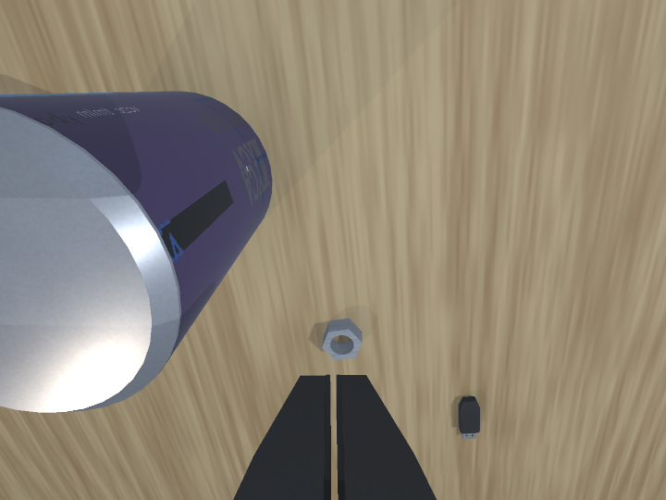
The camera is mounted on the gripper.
depth to the can @ [115, 235] ... 69 millimetres.
spatial distance the plug @ [469, 417] to the nut @ [342, 347] ... 89 millimetres.
deeper object, point [294, 126] vs point [277, 322] ... Point [277, 322].
lens-to-nut @ [342, 347] distance ... 208 millimetres.
point [72, 16] observed depth ... 152 millimetres.
estimated depth of point [573, 214] ... 175 millimetres.
